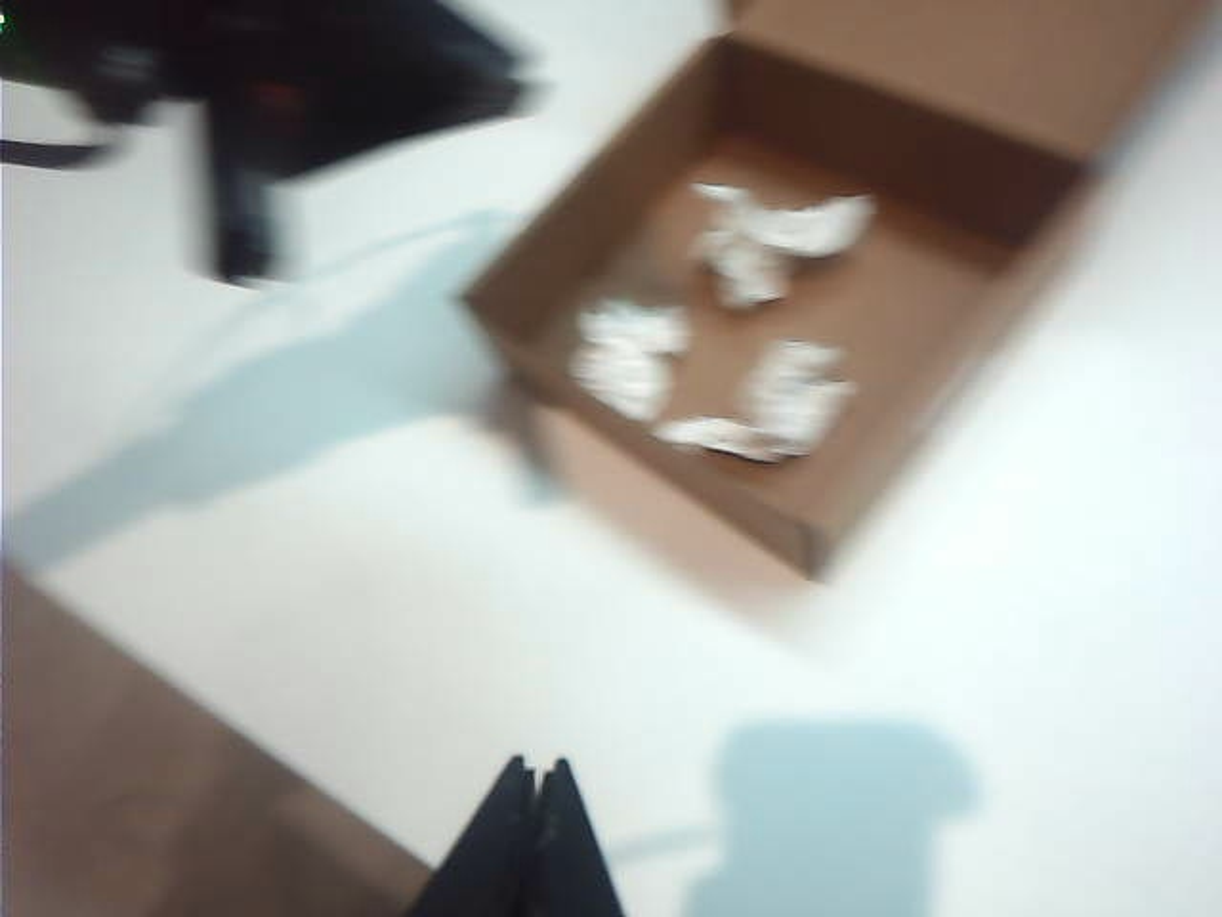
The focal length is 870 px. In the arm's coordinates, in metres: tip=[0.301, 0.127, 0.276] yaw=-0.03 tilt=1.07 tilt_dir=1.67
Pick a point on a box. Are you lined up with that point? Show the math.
Box: pixel (974, 113)
Going straight down, the gripper lands at: (760, 898)
Gap right in the image: about 0.109 m
Gap up in the image: about 0.287 m
Image right, in the arm's axes = (cos(yaw), sin(yaw)) = (cos(-0.03), sin(-0.03)) = (1.000, -0.030)
Image up, in the arm's axes = (-sin(yaw), cos(yaw)) = (0.030, 1.000)
Move = gap right * image right + gap up * image up = 0.109 * (1.000, -0.030) + 0.287 * (0.030, 1.000) = (0.118, 0.284) m
New position = tip + move = (0.301, 0.127) + (0.118, 0.284) = (0.419, 0.411) m
Length of the move = sqrt(0.118^2 + 0.284^2) = 0.308 m
Lined up (within 0.02 m)? 0.308 >= 0.02, so no
